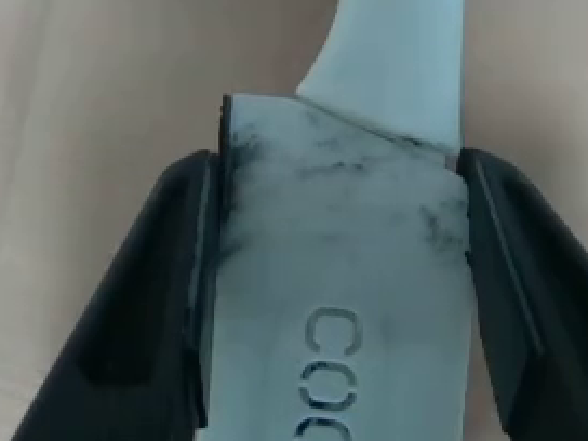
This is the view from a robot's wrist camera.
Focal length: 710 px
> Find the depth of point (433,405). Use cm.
12.4 cm
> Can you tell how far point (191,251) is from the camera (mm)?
106 mm
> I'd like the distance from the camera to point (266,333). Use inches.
4.9 in
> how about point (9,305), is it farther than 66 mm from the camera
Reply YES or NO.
YES
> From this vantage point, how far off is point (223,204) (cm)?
12.8 cm
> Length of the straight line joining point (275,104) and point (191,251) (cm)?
3.9 cm
